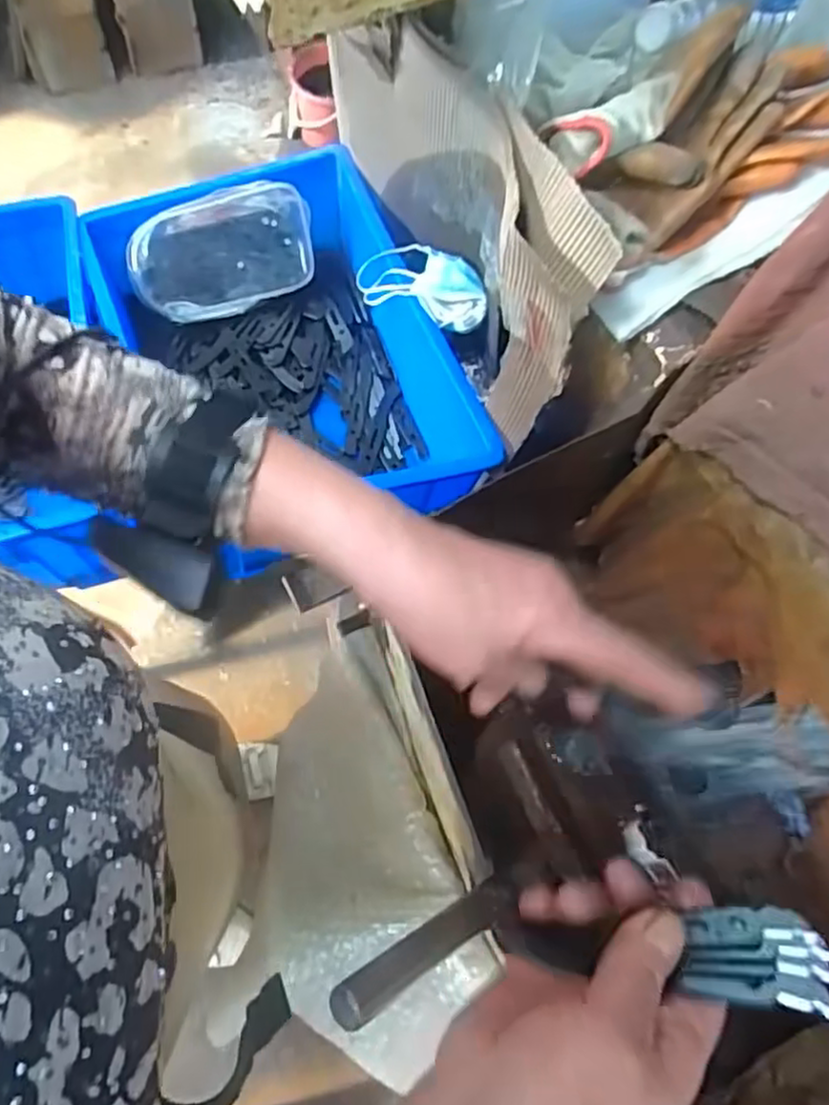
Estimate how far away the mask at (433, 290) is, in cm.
65.1
